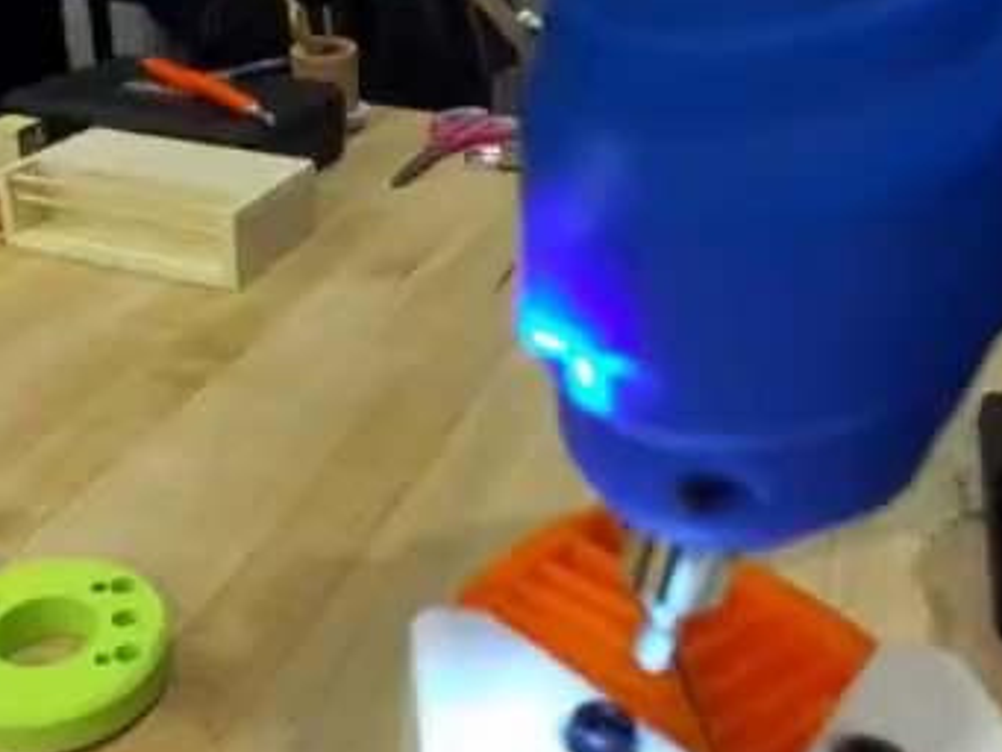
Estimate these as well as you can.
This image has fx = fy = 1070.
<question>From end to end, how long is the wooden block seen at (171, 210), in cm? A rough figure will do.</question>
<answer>21</answer>
